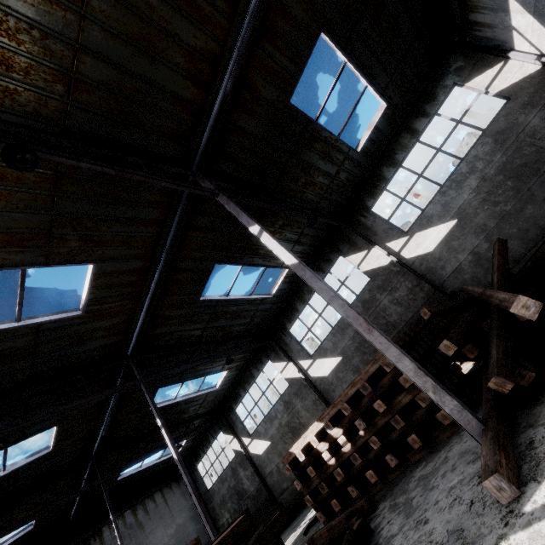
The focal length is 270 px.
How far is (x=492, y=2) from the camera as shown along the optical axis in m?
7.95

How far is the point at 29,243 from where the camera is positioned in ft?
20.3

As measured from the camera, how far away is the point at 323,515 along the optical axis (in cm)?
733

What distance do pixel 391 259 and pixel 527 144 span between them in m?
5.81

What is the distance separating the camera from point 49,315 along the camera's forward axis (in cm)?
780

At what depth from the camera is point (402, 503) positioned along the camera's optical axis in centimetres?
482

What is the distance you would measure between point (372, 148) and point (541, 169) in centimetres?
568

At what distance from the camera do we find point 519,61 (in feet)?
30.5

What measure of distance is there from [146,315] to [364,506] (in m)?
8.64

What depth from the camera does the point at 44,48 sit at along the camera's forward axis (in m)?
4.54

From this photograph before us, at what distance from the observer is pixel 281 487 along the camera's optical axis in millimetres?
16625

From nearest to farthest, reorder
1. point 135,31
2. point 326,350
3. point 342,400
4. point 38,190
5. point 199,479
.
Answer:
point 135,31
point 38,190
point 342,400
point 326,350
point 199,479

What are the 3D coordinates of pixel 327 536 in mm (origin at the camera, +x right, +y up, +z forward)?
(1295, -6215, 6426)

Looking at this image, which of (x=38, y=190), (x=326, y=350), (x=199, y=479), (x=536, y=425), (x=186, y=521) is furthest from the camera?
(x=199, y=479)

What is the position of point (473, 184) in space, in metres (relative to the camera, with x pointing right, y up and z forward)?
(7.52, 3.29, 10.17)

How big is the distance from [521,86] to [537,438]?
11.6 metres

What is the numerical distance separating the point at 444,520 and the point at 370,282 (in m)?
10.1

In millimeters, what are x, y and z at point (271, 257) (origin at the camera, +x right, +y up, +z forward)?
(-59, 687, 12570)

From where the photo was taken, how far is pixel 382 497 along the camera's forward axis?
591 cm

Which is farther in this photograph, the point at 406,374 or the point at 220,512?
the point at 220,512

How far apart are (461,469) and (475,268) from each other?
838 cm

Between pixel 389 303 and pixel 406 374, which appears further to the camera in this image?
pixel 389 303

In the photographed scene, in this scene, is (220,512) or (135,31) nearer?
(135,31)
